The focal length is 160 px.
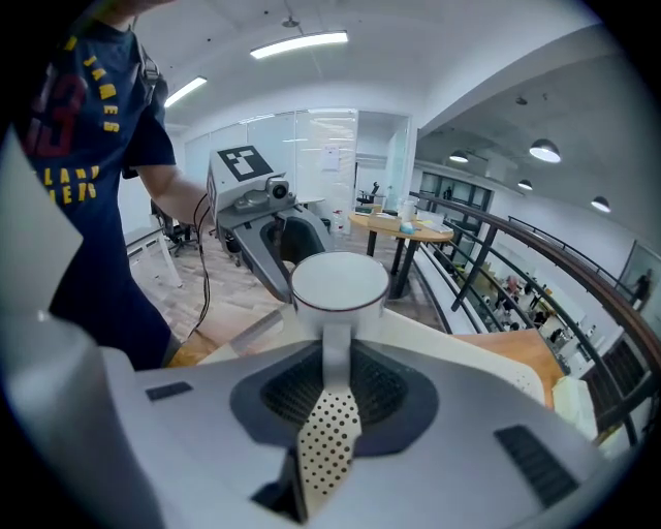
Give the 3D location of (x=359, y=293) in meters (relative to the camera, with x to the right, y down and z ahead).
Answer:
(0.017, 0.023, 0.109)

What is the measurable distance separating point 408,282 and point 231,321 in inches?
72.36

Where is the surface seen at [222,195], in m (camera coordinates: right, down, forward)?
(-0.115, -0.067, 0.130)

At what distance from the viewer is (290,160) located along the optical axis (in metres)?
2.56

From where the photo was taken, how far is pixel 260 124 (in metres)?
2.25

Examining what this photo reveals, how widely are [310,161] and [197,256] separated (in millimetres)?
2573

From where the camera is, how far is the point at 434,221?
132.4cm

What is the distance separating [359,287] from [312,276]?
3.8cm

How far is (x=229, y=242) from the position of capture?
16.2 centimetres

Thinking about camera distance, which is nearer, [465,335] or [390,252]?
[465,335]

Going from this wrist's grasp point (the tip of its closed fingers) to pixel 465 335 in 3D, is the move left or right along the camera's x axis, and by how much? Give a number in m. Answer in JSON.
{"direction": "right", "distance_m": 0.334}

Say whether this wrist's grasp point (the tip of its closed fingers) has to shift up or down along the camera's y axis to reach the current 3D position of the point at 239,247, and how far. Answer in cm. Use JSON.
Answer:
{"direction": "up", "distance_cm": 7.0}

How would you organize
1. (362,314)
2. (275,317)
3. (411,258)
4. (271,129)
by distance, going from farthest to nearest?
(271,129) → (411,258) → (275,317) → (362,314)

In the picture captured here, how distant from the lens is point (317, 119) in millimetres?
2198

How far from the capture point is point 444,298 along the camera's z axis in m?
1.37

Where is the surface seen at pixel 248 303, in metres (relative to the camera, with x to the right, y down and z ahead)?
(-0.884, 0.416, 1.421)

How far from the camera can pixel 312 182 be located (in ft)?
8.93

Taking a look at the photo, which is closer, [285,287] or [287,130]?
[285,287]

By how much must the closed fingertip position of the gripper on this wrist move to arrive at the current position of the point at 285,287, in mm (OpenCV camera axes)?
(-39, -30, 30)

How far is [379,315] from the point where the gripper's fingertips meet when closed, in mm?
42

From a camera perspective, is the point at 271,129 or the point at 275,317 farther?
the point at 271,129

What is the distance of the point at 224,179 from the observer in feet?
0.43

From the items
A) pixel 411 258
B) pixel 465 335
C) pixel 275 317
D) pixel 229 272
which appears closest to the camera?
pixel 275 317

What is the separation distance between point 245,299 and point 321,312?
1.69m

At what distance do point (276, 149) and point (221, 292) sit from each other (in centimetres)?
268.1

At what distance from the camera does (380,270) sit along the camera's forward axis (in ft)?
0.40

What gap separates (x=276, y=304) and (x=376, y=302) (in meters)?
1.52
